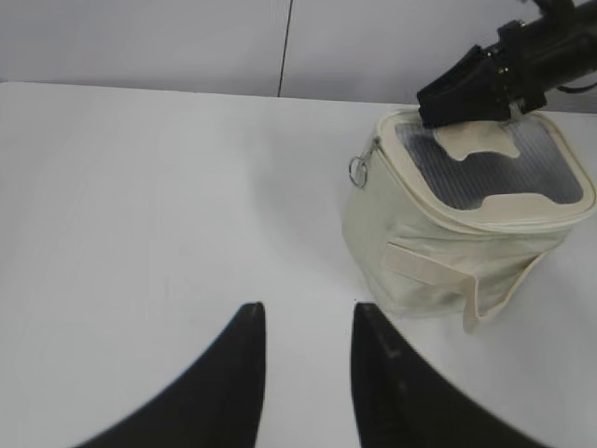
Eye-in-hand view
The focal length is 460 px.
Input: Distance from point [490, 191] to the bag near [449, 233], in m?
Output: Roughly 0.054 meters in a straight line.
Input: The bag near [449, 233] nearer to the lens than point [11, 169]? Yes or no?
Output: Yes
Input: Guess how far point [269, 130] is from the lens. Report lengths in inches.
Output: The depth is 25.1 inches.
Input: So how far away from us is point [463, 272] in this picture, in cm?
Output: The camera is 38.9 centimeters from point [463, 272].
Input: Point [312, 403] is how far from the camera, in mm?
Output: Its depth is about 381 millimeters.
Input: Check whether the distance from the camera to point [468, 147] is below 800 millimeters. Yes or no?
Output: Yes
